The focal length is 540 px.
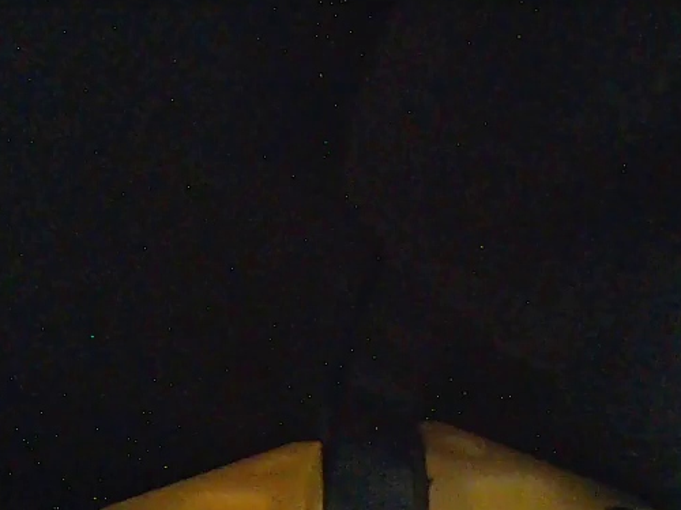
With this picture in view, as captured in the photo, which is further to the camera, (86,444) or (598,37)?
(86,444)

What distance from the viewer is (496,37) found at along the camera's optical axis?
0.069 m

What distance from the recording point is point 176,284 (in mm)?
80

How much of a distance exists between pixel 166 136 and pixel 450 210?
4.1 centimetres

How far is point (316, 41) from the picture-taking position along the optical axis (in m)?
0.067

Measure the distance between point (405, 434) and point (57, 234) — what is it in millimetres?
65

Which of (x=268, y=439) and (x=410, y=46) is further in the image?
(x=268, y=439)

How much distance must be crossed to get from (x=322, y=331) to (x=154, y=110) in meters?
0.042

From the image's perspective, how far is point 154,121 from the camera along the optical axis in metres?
0.068

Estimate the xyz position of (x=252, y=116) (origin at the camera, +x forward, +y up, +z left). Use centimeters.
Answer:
(7.0, 1.8, 1.1)

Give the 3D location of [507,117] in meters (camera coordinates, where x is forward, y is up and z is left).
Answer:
(0.073, 0.019, -0.023)

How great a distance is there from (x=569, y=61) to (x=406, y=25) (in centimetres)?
2.3

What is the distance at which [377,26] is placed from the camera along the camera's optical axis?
2.66 inches

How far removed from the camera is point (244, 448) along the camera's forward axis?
9.9 cm

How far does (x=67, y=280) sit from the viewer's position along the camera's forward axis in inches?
3.02

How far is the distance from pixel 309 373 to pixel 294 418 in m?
0.011

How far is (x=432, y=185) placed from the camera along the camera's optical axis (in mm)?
78

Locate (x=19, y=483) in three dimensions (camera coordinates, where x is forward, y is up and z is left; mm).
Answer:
(94, -39, 55)

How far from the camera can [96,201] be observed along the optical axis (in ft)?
0.236

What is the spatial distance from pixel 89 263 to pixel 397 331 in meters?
0.047
